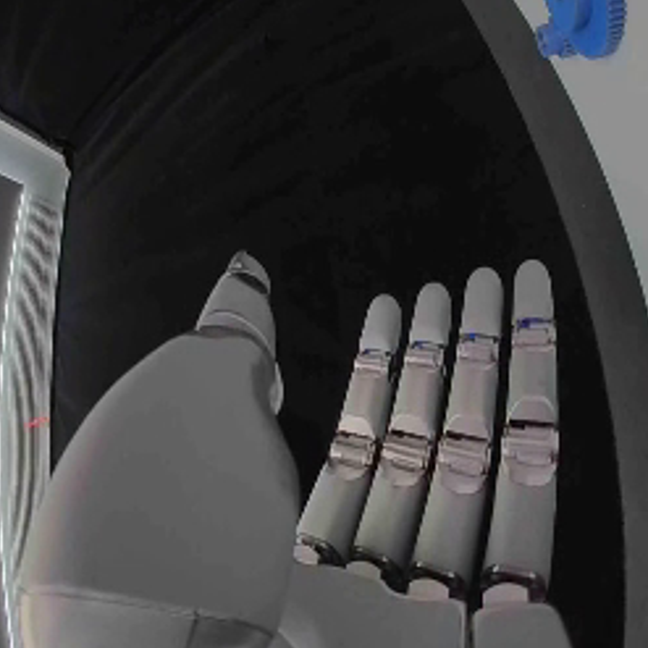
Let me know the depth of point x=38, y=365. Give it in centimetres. Roughly 114.9 cm
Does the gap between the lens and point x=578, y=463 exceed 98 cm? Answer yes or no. No
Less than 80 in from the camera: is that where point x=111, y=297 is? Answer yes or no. Yes
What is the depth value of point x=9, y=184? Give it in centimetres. Roughly 114.1 cm
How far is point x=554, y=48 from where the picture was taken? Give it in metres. Roughly 0.156 m
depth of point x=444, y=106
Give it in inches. Roughly 24.1 in
